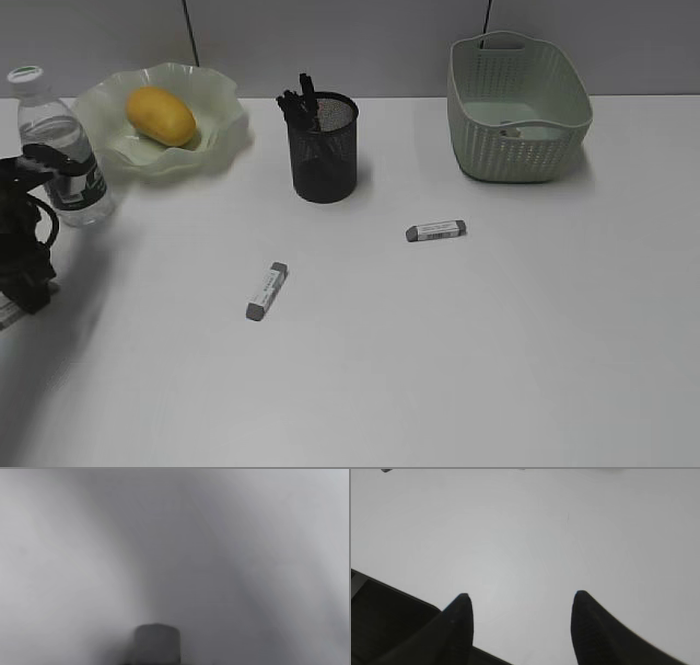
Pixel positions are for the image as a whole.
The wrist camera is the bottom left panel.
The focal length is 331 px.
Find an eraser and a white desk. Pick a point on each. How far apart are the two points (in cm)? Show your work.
Eraser: pixel (156, 656), depth ≈ 11.1 cm
White desk: pixel (34, 554), depth ≈ 10.5 cm
Gap in the image plane ≈ 5.1 cm
Depth gap = 11.1 - 10.5 = 0.6 cm
Straight-line distance = √(gap in the image plane² + depth gap²) = √(5.1² + 0.6²) = 5.1 cm
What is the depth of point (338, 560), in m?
0.109
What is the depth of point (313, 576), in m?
0.111
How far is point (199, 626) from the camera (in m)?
0.117
